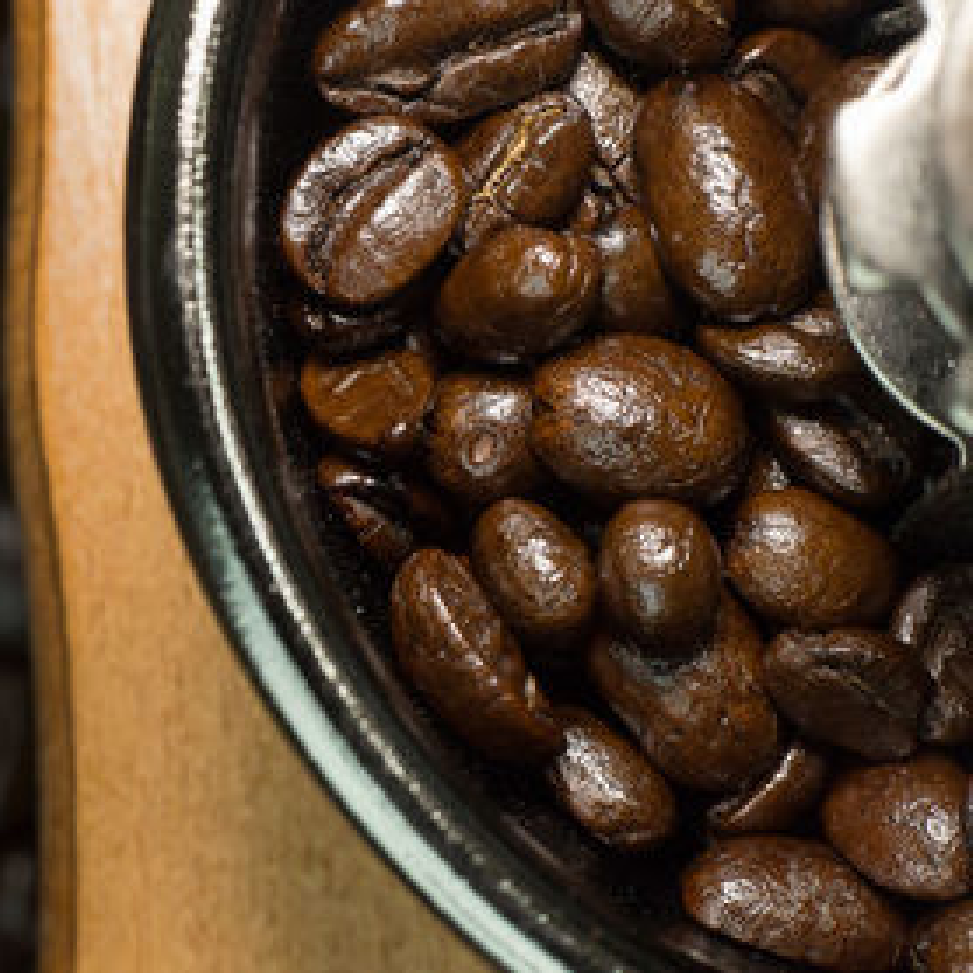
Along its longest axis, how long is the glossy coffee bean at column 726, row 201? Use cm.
1.3 cm
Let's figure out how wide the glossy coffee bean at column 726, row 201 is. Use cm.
0.8 cm
